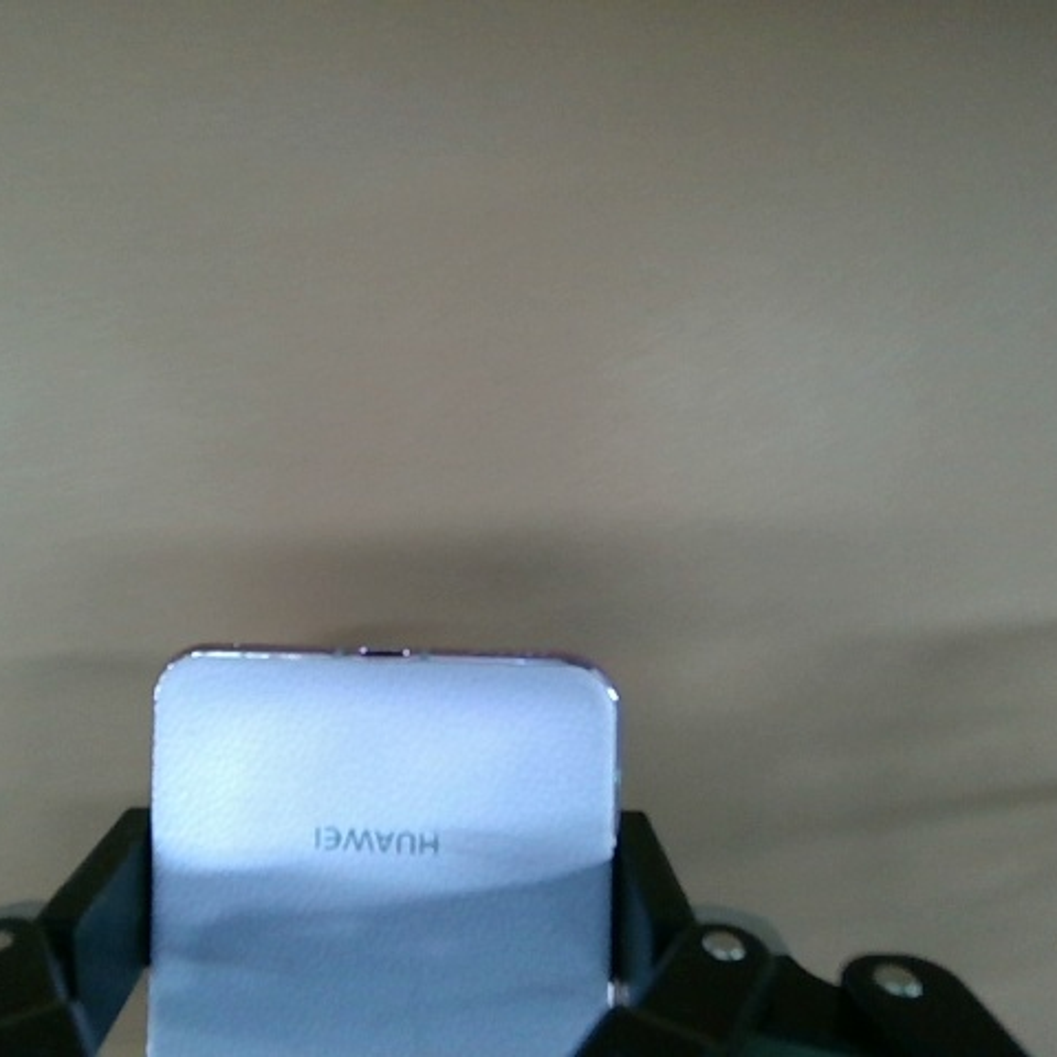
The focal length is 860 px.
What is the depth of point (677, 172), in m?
0.218
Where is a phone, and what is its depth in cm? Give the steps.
Location: (384, 824)
Endpoints: (153, 851), (611, 858)
Span in pixels = √((611 - 153)² + (858 - 851)²) = 458 px
Actual span ≈ 7.2 cm
Distance = focal length · actual span / span in pixels = 860 · 7.2 / 458 = 13.5 cm
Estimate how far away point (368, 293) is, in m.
0.203
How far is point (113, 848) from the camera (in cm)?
13.5
